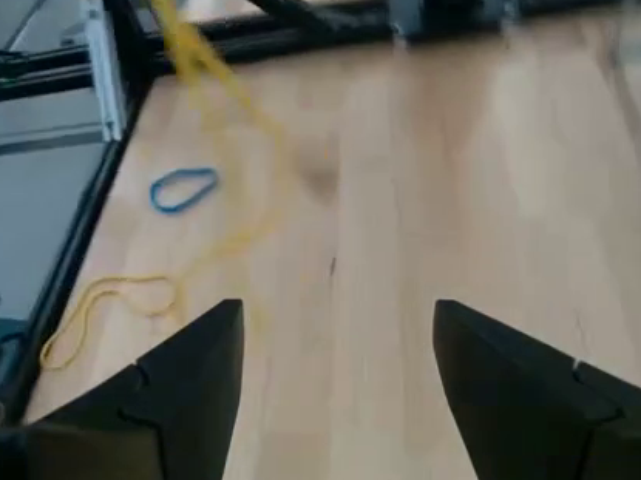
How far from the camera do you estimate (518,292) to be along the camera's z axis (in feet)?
1.16

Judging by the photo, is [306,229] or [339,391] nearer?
[339,391]

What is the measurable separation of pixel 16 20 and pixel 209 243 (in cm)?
303.9

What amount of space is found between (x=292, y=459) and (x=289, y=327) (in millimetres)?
91

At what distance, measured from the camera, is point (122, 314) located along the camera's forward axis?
1.326 feet

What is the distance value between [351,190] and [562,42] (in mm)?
265

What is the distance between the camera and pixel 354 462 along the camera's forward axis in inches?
12.07

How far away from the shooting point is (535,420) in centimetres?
7.2

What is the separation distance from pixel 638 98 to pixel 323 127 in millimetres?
273

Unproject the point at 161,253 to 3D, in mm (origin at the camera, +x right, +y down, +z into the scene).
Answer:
(-140, 12, 435)

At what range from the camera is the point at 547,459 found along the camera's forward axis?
0.227ft

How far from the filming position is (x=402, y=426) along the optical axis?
31.4 centimetres

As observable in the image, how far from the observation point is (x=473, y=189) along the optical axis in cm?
41.2

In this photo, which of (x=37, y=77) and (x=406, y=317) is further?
(x=37, y=77)

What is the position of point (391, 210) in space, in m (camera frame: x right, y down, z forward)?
(0.058, -0.024, 0.414)

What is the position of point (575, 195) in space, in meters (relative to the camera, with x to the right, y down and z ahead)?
(0.194, -0.034, 0.390)

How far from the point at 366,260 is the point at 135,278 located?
198 millimetres

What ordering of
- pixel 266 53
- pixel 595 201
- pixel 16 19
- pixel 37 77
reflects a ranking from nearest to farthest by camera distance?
pixel 595 201, pixel 266 53, pixel 37 77, pixel 16 19

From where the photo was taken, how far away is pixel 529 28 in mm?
517

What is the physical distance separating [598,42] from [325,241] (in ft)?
1.09

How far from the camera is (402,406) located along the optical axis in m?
0.32

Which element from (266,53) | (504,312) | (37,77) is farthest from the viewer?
(37,77)
